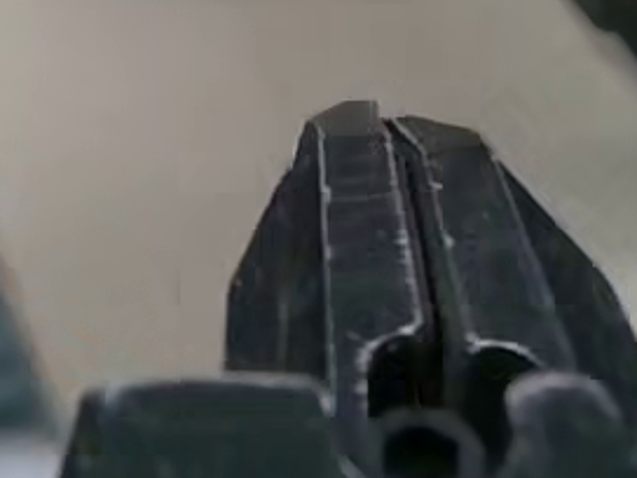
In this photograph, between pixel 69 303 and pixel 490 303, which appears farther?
pixel 69 303

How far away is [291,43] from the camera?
0.151 metres

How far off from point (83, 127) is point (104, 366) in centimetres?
3.9

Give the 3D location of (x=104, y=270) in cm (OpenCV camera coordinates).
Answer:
(-3.3, 0.5, 14.6)

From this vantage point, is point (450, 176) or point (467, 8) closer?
point (450, 176)

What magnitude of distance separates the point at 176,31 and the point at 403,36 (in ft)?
0.125

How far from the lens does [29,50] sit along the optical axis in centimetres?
15.5

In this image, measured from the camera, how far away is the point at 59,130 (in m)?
0.151

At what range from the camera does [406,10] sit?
0.151m

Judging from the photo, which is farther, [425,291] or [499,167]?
[499,167]

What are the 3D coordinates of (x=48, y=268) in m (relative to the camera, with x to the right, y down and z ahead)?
(-0.042, 0.004, 0.146)

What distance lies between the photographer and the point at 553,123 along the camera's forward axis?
0.143 m

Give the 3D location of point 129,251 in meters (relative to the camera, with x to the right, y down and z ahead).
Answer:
(-0.029, 0.002, 0.146)

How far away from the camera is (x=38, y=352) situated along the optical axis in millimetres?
144

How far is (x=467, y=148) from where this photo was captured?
0.095 meters

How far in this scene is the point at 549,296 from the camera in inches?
2.76

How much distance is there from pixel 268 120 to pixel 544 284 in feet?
0.278

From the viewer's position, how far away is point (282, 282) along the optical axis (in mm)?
72

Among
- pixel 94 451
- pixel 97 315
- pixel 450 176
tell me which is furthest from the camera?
pixel 97 315

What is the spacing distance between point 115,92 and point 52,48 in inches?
0.56

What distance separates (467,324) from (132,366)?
0.086m

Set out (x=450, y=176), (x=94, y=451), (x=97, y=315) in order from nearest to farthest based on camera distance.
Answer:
(x=94, y=451)
(x=450, y=176)
(x=97, y=315)
